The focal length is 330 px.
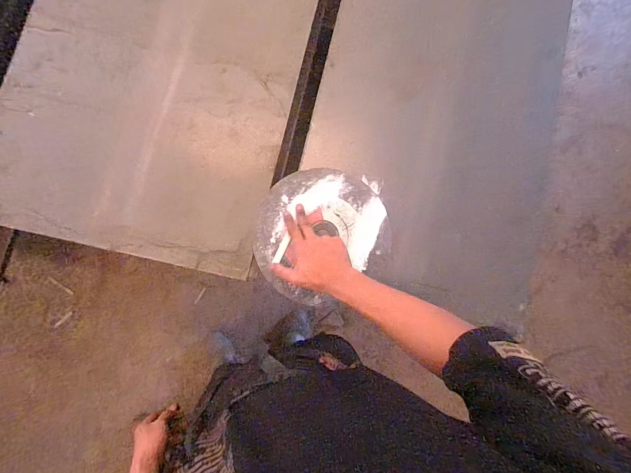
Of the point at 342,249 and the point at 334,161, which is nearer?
the point at 342,249

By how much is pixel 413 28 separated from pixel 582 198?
0.464 metres

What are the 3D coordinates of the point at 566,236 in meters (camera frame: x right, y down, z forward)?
(0.418, 0.000, 0.547)

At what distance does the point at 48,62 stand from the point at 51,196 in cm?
24.7

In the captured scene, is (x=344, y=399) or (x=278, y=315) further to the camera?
(x=278, y=315)

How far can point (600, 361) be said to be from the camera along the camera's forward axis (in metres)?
0.522

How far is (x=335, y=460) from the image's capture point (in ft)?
1.353

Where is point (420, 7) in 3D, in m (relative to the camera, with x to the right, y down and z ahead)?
(0.221, -0.483, 0.693)

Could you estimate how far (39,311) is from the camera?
528mm

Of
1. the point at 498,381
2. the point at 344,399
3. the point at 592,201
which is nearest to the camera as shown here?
the point at 498,381

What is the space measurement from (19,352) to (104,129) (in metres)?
0.385

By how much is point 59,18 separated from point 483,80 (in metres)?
0.818

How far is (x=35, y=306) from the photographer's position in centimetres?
52.8

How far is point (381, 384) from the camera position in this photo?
0.442 meters

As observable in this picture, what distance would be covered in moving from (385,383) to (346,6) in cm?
71.1

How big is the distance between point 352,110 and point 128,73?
426mm

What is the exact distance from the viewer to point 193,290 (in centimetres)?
59.3

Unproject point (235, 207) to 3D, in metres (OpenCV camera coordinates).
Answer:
(-0.150, -0.054, 0.616)

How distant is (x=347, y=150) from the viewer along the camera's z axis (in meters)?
0.649

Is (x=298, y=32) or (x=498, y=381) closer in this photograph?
(x=498, y=381)

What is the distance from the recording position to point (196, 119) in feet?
2.032

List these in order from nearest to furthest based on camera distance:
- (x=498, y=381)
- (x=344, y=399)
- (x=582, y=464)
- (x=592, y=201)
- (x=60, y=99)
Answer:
(x=582, y=464)
(x=498, y=381)
(x=344, y=399)
(x=592, y=201)
(x=60, y=99)

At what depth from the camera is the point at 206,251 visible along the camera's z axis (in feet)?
1.982
